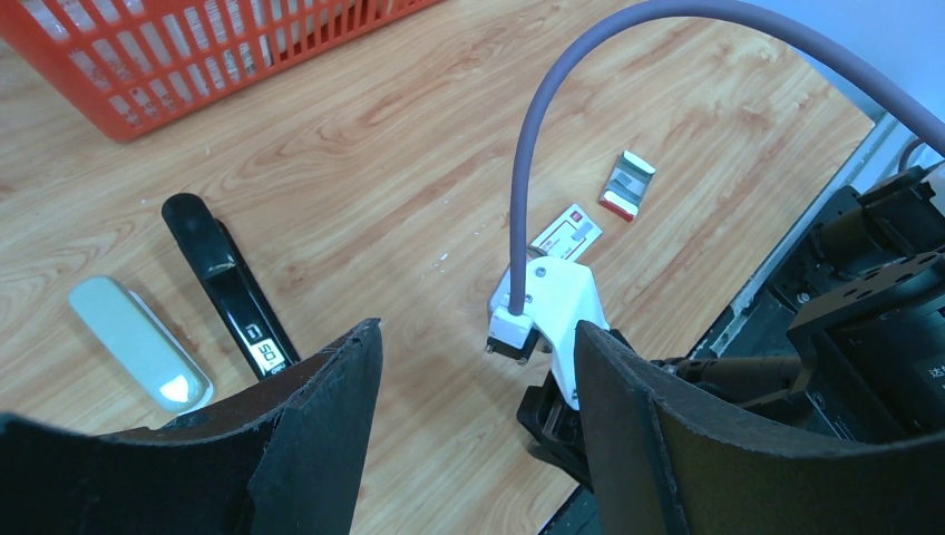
Operator: How wide is the small labelled box seen at (631, 177) where the fingers would close on it (millimetres)? Format: JSON
Robot: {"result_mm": 40}
